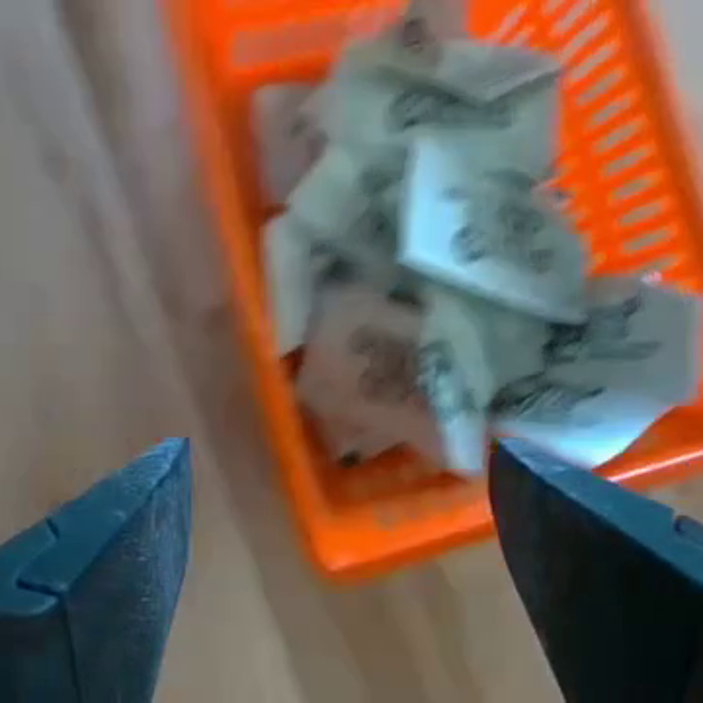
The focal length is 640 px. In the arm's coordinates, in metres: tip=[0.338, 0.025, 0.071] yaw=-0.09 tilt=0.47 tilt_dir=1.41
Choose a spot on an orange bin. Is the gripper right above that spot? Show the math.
Orange bin: pixel (389, 510)
Spot straight below the gripper: (314, 447)
Offset right in the picture: about 0.015 m
Offset up in the picture: about -0.014 m
Picture right, in the arm's axes = (cos(yaw), sin(yaw)) = (cos(-0.09), sin(-0.09)) = (0.996, -0.090)
Picture up, in the arm's axes = (-sin(yaw), cos(yaw)) = (0.090, 0.996)
Move = offset right * picture right + offset up * picture up = 0.015 * (0.996, -0.090) + (-0.014) * (0.090, 0.996) = (0.014, -0.015) m
Target = tip + move = (0.338, 0.025) + (0.014, -0.015) = (0.352, 0.010) m
Length of the move = sqrt(0.014^2 + (-0.015)^2) = 0.021 m
Lined up (within 0.02 m)? 0.021 >= 0.02, so no
